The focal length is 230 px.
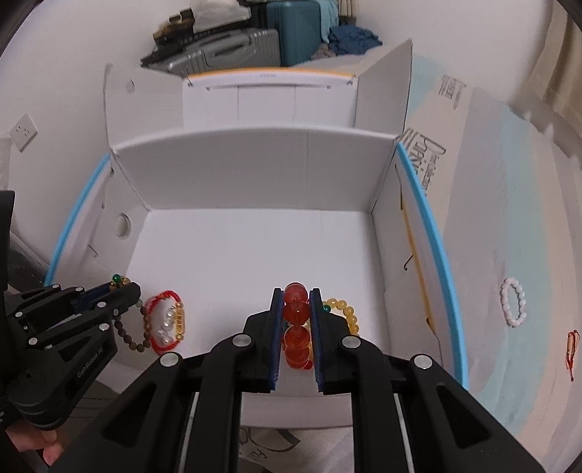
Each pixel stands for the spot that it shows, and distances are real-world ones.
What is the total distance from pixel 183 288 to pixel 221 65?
2.074ft

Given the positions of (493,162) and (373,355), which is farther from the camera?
(493,162)

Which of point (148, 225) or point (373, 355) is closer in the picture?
point (373, 355)

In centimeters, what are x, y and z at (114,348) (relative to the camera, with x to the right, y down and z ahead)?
(-10.0, 6.2, 9.2)

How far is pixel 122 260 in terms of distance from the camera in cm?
24.9

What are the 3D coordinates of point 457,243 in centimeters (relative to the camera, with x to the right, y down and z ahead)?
(23.7, 1.0, 27.3)

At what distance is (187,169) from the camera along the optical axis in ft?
0.814

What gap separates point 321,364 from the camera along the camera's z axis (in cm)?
6.9

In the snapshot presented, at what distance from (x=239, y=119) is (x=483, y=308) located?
509 millimetres

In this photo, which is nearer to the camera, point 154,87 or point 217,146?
point 217,146

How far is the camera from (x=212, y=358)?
0.212ft

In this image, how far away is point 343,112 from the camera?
392 millimetres

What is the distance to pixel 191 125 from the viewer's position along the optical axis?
1.331 ft

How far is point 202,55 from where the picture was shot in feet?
1.523

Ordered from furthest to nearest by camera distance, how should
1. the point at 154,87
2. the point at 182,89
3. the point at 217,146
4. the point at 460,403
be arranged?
the point at 182,89, the point at 154,87, the point at 217,146, the point at 460,403

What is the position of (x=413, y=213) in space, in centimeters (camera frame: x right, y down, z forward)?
(10.1, -1.9, 17.6)

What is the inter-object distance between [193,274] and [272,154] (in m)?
0.162

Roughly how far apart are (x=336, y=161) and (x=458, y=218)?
22.9 centimetres

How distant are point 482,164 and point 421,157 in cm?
18.7

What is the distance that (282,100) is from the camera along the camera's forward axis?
0.386 m

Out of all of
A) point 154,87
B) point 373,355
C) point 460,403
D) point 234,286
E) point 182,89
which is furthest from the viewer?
point 182,89

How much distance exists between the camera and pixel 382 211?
257 mm

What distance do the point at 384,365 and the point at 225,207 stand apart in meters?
0.281
